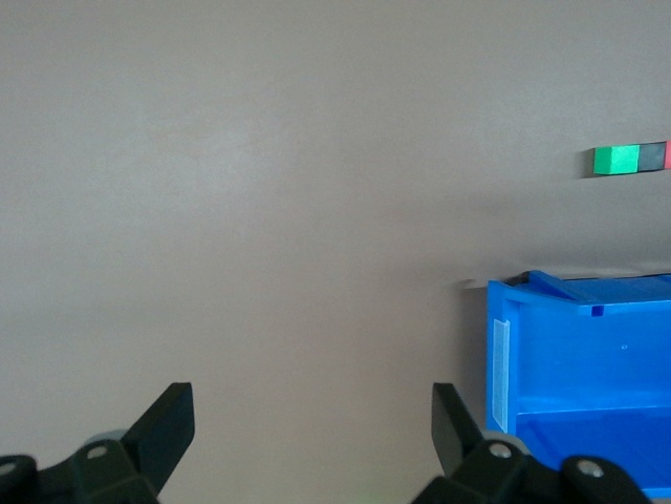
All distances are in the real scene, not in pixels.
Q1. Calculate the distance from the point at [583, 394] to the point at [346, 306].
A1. 0.382 meters

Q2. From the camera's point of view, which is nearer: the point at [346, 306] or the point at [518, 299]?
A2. the point at [518, 299]

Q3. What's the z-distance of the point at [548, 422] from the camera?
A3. 0.600 meters

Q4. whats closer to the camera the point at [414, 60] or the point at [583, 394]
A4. the point at [414, 60]

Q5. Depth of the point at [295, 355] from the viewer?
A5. 0.606 meters

